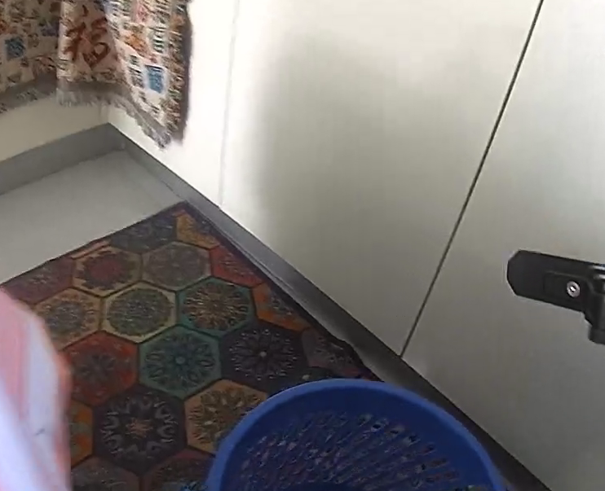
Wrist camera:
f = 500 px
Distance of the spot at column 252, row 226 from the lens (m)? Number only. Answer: 0.816
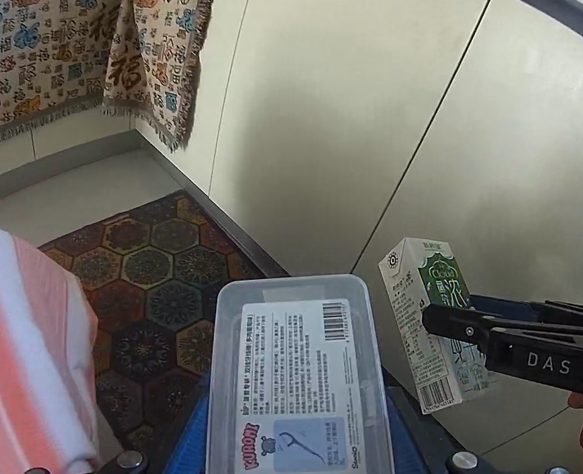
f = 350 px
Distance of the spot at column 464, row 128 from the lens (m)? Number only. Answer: 0.364
